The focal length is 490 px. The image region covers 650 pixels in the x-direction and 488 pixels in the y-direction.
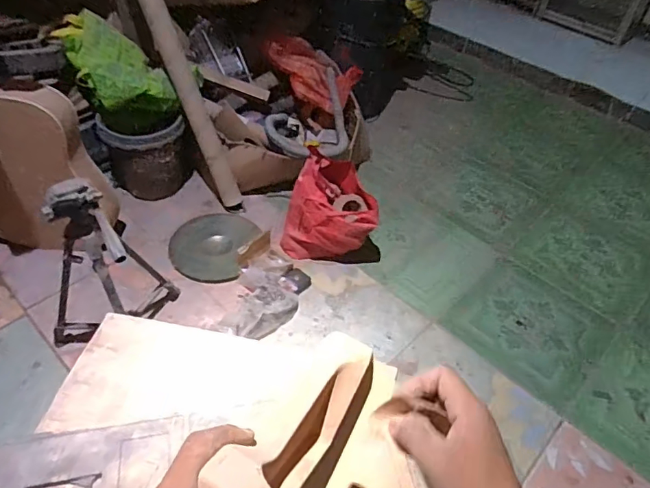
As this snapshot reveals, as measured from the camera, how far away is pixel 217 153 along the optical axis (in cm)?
155.3

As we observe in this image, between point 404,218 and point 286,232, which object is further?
point 404,218

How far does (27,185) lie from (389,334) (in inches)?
41.29

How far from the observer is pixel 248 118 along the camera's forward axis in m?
1.61

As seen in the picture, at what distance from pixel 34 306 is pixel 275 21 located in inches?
48.06

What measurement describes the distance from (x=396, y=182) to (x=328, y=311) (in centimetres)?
63.2

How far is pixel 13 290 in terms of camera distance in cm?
134.5

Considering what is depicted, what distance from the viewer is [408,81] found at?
2.16 metres

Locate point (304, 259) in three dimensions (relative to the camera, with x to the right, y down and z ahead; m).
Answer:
(-0.064, 0.047, 1.486)

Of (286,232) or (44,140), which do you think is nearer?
(44,140)

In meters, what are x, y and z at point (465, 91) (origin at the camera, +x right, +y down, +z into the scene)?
(0.623, -0.677, 2.157)

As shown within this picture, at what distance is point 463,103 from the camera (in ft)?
7.05

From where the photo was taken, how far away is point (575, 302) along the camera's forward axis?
1.40 meters

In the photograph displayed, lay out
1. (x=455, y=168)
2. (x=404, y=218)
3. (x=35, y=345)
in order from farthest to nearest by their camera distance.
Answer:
(x=455, y=168) → (x=404, y=218) → (x=35, y=345)

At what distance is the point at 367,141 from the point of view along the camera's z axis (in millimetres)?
1939

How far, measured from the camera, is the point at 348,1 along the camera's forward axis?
185.0cm

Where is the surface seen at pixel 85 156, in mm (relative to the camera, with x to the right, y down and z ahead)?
(-646, -236, 1310)

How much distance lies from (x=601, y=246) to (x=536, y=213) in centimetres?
22.8

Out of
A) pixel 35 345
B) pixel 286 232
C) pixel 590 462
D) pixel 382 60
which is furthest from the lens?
pixel 382 60

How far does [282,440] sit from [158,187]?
139.1cm

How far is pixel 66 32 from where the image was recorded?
4.641 feet

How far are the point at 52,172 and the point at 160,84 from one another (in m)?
0.39
